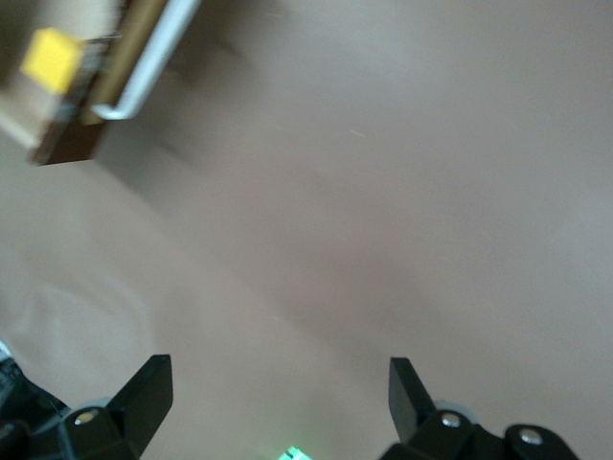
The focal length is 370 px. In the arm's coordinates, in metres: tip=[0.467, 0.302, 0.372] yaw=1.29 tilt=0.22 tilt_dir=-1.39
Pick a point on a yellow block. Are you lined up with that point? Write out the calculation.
Yellow block: pixel (52, 59)
Spot straight below the gripper: (352, 217)
Offset right in the image ≈ -0.297 m
Offset up in the image ≈ 0.188 m
Image right, in the arm's axes = (cos(yaw), sin(yaw)) = (cos(1.29), sin(1.29)) = (0.277, 0.961)
Image up, in the arm's axes = (-sin(yaw), cos(yaw)) = (-0.961, 0.277)
Move = offset right × image right + offset up × image up = -0.297 × (0.277, 0.961) + 0.188 × (-0.961, 0.277) = (-0.263, -0.233) m
Target = tip + move = (0.467, 0.302) + (-0.263, -0.233) = (0.204, 0.069) m
Length of the move = √((-0.263)² + (-0.233)²) = 0.351 m
Lined up (within 0.02 m)? 0.351 ≥ 0.02, so no
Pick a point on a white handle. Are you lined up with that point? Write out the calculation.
White handle: pixel (160, 53)
Spot straight below the gripper: (352, 217)
Offset right in the image ≈ -0.195 m
Offset up in the image ≈ 0.198 m
Image right, in the arm's axes = (cos(yaw), sin(yaw)) = (cos(1.29), sin(1.29)) = (0.277, 0.961)
Image up, in the arm's axes = (-sin(yaw), cos(yaw)) = (-0.961, 0.277)
Move = offset right × image right + offset up × image up = -0.195 × (0.277, 0.961) + 0.198 × (-0.961, 0.277) = (-0.244, -0.133) m
Target = tip + move = (0.467, 0.302) + (-0.244, -0.133) = (0.223, 0.169) m
Length of the move = √((-0.244)² + (-0.133)²) = 0.278 m
Lined up (within 0.02 m)? 0.278 ≥ 0.02, so no
